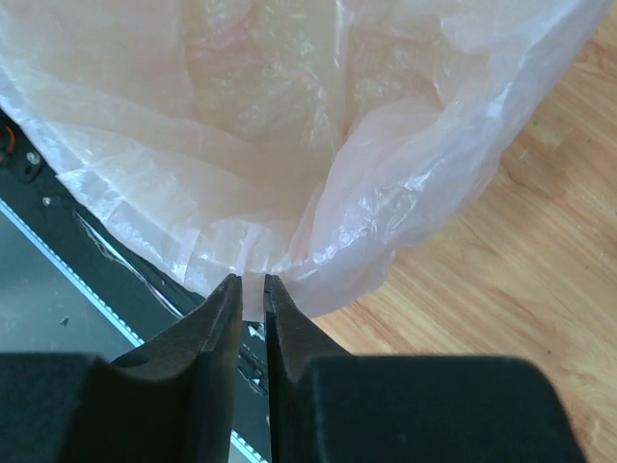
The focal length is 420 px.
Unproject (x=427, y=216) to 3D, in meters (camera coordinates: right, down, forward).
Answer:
(0.040, -0.005, 0.146)

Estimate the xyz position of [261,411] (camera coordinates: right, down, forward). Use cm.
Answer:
(-4.9, 18.6, 42.6)

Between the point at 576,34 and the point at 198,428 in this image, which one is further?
the point at 576,34

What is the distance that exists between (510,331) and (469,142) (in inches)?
12.52

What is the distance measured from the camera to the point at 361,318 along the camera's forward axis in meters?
0.415

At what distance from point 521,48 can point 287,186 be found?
9.51 inches

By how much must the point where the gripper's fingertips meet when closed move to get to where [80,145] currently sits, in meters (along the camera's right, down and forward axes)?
(-0.075, -0.055, 0.017)

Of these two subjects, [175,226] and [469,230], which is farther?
[469,230]

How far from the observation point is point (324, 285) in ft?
0.510

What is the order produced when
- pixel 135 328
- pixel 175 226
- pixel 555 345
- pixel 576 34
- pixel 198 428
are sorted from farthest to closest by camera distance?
pixel 135 328, pixel 555 345, pixel 175 226, pixel 576 34, pixel 198 428

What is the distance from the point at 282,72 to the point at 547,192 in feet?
0.842

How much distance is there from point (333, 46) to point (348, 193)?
222 mm

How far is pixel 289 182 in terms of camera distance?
359mm

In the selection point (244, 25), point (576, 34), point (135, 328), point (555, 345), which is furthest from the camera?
point (135, 328)

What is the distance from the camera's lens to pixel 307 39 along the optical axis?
1.093 ft

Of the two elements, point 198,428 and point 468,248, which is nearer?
point 198,428

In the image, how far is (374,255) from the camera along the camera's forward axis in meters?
0.151

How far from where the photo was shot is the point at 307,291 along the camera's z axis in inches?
6.10

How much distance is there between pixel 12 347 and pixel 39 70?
0.428 m

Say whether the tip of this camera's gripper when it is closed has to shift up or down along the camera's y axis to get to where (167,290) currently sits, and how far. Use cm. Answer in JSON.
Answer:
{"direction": "down", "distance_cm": 4.6}

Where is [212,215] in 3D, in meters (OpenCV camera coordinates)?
(-0.041, -0.007, 0.172)

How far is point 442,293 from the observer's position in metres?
0.404

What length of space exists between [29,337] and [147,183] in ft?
1.386

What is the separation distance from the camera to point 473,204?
39.7 cm

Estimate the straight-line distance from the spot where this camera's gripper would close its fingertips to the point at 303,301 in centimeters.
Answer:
2.2

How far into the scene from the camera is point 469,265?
400mm

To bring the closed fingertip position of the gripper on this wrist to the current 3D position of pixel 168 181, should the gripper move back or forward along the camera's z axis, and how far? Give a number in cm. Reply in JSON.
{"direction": "forward", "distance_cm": 2.6}
